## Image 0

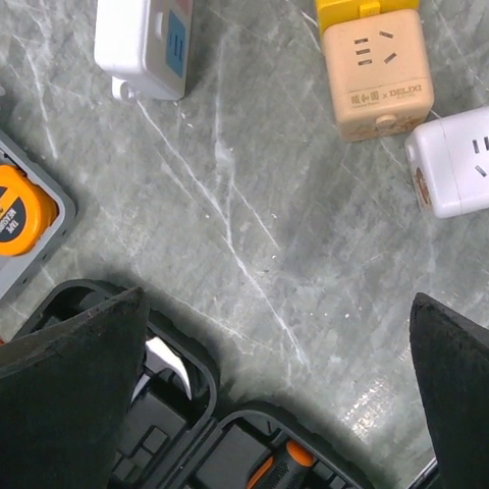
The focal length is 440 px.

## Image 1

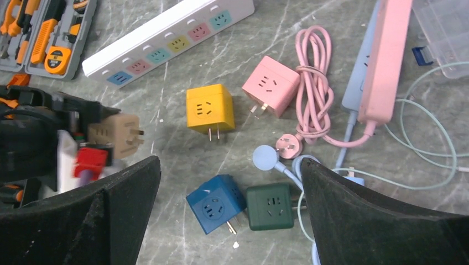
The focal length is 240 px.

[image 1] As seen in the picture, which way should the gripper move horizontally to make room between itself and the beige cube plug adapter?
Right
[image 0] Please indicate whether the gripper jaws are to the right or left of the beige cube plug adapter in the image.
Left
